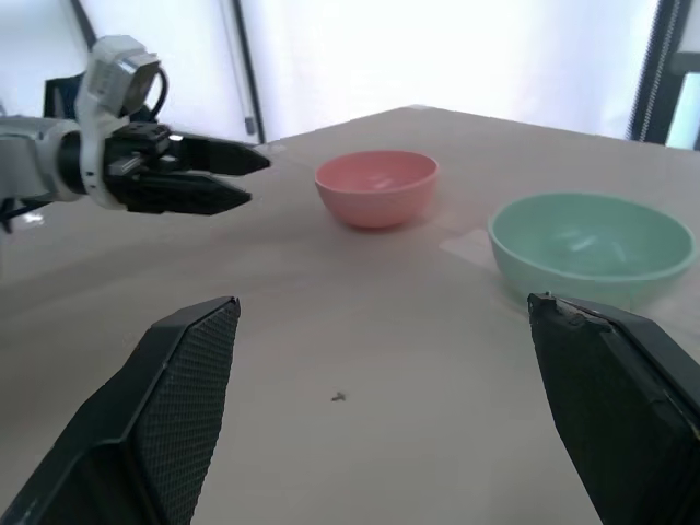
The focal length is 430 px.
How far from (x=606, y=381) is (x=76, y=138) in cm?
37.6

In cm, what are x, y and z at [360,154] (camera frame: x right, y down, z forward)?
(1.8, -12.2, 49.1)

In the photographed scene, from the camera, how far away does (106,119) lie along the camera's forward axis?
316mm

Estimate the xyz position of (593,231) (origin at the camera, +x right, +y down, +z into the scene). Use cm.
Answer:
(20.1, -2.5, 34.7)

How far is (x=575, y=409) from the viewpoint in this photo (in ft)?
0.259

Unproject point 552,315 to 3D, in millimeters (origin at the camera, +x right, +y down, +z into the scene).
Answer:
(43, 11, 89)

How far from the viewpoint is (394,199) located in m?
0.400

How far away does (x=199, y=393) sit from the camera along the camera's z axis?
3.02 inches

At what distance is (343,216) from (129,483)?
0.378 m

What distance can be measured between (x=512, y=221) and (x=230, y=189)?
22.0 cm

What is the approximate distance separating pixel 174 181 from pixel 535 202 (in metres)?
0.284

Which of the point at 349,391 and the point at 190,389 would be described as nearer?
the point at 190,389

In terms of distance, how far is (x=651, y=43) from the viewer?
885 mm

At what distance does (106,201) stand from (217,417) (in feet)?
0.980

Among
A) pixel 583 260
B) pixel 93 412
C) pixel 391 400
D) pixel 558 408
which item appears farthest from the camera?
pixel 583 260

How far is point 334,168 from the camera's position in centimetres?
46.9

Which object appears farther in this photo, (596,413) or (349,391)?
(349,391)

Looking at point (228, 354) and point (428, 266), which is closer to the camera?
point (228, 354)

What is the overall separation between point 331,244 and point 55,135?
0.801ft

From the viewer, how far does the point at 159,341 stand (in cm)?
7.2

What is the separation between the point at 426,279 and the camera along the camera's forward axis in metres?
0.360

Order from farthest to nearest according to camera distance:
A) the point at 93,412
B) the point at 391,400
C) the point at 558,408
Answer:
the point at 391,400 > the point at 558,408 > the point at 93,412

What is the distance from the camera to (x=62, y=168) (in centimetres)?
32.8
